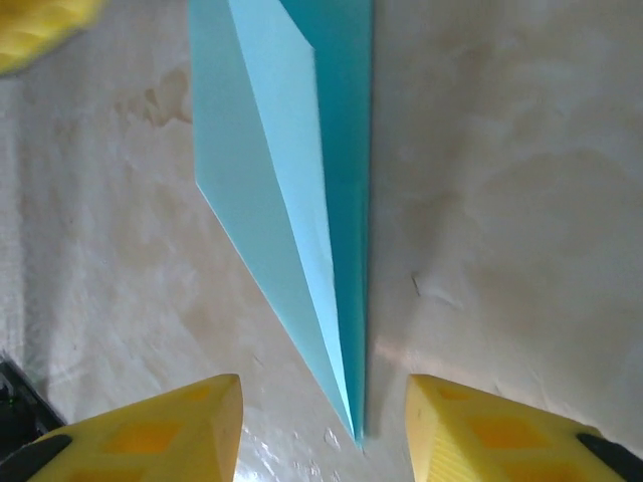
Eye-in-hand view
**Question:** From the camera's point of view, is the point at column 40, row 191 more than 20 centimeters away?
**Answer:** yes

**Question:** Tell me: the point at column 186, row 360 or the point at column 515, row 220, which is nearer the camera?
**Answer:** The point at column 515, row 220 is closer.

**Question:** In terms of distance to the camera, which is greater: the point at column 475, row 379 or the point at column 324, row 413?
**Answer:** The point at column 324, row 413 is more distant.

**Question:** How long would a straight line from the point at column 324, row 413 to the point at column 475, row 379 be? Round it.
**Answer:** That's roughly 7 centimeters.

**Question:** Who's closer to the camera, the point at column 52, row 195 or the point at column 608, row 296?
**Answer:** The point at column 608, row 296 is closest.

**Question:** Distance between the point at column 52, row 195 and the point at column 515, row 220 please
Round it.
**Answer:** Straight line: 34 centimeters.

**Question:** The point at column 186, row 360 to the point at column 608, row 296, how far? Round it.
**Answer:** About 20 centimeters, straight-line.

